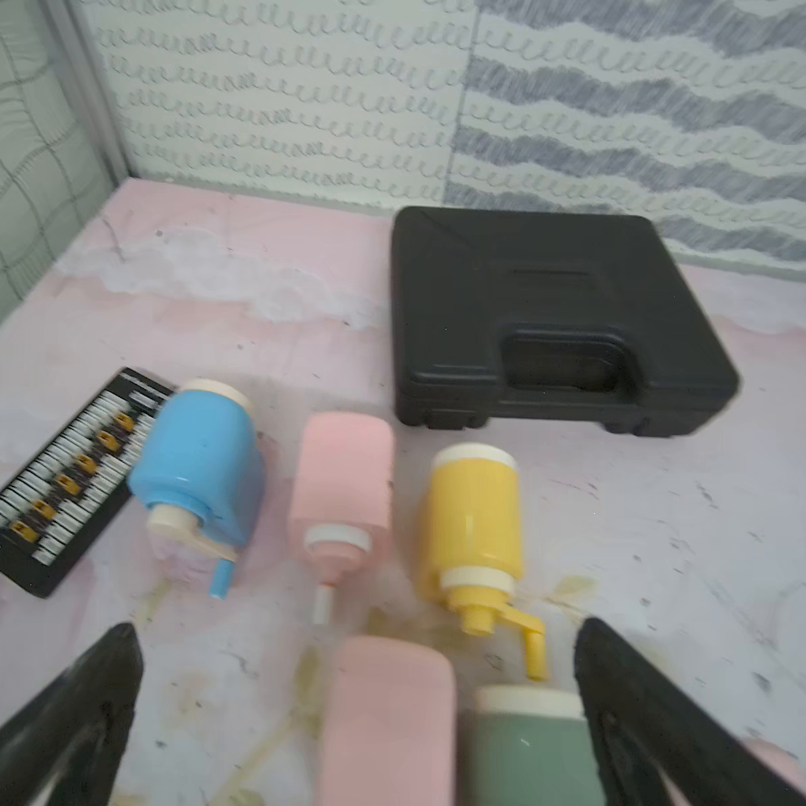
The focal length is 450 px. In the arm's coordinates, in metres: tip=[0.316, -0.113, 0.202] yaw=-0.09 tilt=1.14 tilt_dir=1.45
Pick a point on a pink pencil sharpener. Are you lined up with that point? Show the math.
Pink pencil sharpener: pixel (386, 719)
Spot straight below the gripper: (343, 706)
Offset right in the picture ≈ 0.016 m
Offset up in the picture ≈ -0.004 m
Picture right, in the arm's axes = (cos(yaw), sin(yaw)) = (cos(-0.09), sin(-0.09)) = (0.996, -0.090)
Picture up, in the arm's axes = (-sin(yaw), cos(yaw)) = (0.090, 0.996)
Move = offset right × picture right + offset up × picture up = 0.016 × (0.996, -0.090) + (-0.004) × (0.090, 0.996) = (0.016, -0.005) m
New position = tip + move = (0.316, -0.113) + (0.016, -0.005) = (0.332, -0.118) m
Distance to move = √(0.016² + (-0.005)²) = 0.017 m
Lined up (within 0.02 m)? 0.017 < 0.02, so yes
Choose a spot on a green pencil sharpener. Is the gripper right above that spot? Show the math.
Green pencil sharpener: pixel (532, 746)
Spot straight below the gripper: (343, 706)
Offset right in the picture ≈ 0.072 m
Offset up in the picture ≈ -0.013 m
Picture right, in the arm's axes = (cos(yaw), sin(yaw)) = (cos(-0.09), sin(-0.09)) = (0.996, -0.090)
Picture up, in the arm's axes = (-sin(yaw), cos(yaw)) = (0.090, 0.996)
Move = offset right × picture right + offset up × picture up = 0.072 × (0.996, -0.090) + (-0.013) × (0.090, 0.996) = (0.071, -0.019) m
New position = tip + move = (0.316, -0.113) + (0.071, -0.019) = (0.387, -0.132) m
Distance to move = √(0.071² + (-0.019)²) = 0.073 m
Lined up (within 0.02 m)? 0.073 ≥ 0.02, so no
